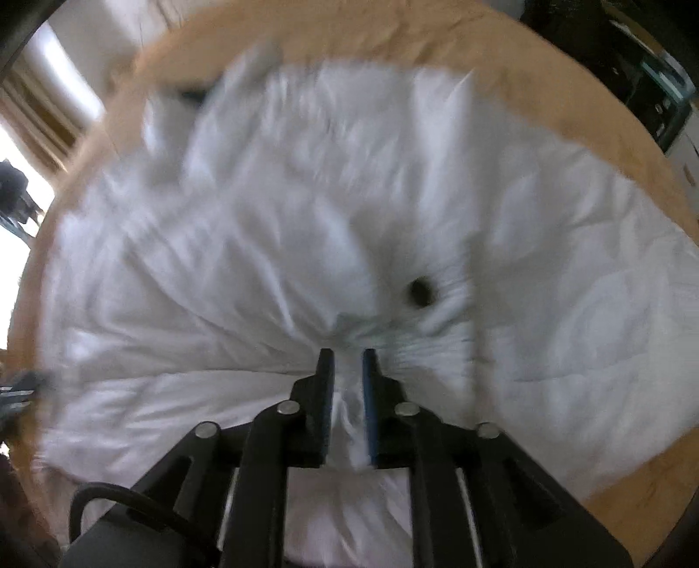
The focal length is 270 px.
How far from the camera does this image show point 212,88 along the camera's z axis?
0.201 m

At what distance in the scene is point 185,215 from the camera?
15.9cm

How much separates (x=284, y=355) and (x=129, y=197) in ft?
0.661

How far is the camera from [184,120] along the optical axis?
0.188m

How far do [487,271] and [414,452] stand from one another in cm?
11.0

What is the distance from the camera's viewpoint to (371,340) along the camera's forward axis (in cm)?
13.4

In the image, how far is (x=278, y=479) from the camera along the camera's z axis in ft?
0.166

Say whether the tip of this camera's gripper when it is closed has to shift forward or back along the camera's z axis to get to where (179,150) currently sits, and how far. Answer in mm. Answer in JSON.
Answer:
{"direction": "forward", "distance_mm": 53}

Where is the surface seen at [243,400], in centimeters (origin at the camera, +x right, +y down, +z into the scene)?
(-5.4, 5.8, 12.2)

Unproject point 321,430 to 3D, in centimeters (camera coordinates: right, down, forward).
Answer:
(-0.8, 4.3, 7.2)

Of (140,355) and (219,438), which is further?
(140,355)

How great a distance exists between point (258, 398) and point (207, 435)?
2.37 inches

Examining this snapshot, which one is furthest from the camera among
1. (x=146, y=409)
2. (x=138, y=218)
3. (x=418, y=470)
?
(x=138, y=218)

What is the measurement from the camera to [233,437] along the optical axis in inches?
2.64

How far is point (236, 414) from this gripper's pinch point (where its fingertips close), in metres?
0.066

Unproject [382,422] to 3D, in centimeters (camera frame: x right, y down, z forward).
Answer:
(1.0, 4.1, 7.4)

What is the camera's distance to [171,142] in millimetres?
182

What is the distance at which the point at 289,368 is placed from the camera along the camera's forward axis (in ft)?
0.438

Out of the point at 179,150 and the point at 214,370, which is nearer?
the point at 214,370

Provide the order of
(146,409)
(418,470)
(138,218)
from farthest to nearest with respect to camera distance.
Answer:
1. (138,218)
2. (146,409)
3. (418,470)

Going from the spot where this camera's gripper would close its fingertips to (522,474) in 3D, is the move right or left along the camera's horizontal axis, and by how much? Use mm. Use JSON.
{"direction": "right", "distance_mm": 46}

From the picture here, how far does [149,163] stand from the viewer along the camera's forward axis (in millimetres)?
177

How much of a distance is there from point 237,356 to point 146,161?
21.0 centimetres

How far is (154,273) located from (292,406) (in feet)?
0.478

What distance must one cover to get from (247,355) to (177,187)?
0.147m

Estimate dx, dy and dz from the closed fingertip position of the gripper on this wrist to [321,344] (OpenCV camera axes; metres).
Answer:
(-0.015, -0.008, 0.005)

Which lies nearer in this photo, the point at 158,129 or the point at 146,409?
the point at 146,409
